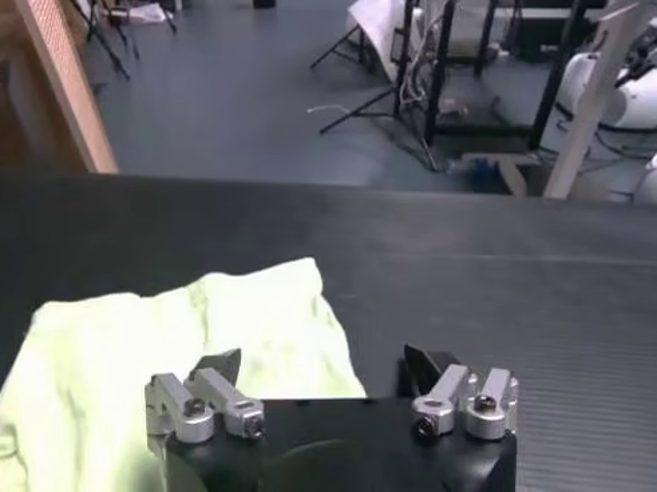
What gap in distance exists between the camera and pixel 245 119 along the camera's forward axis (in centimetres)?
237.0

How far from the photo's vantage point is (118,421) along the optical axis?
191mm

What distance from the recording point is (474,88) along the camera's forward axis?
2.701 metres

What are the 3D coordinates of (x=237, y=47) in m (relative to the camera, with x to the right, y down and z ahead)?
(-0.710, -1.540, 3.396)

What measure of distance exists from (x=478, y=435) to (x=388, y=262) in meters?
0.145

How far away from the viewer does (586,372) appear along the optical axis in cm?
22.4

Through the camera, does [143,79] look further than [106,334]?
Yes

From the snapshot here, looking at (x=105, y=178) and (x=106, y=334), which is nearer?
(x=106, y=334)

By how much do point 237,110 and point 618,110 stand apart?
6.329ft

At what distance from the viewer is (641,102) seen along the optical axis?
212.9 centimetres

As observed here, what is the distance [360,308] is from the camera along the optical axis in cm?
25.2

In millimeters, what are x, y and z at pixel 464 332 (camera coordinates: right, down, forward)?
(73, 47, 242)

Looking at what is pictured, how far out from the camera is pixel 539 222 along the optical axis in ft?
1.043

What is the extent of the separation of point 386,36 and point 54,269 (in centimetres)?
285.5

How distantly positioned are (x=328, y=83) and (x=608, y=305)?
2724 millimetres

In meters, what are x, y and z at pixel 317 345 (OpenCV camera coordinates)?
(-0.006, 0.051, 0.225)

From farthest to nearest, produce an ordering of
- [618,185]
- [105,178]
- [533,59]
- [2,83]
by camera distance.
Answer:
1. [533,59]
2. [618,185]
3. [2,83]
4. [105,178]

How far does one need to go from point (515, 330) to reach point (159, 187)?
27.2cm

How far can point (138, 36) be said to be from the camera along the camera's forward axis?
140.74 inches

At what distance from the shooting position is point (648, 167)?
161.8 centimetres

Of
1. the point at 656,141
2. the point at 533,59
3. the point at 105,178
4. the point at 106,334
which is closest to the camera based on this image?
the point at 106,334

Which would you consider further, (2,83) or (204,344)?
(2,83)

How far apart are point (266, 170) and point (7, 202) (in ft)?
5.424
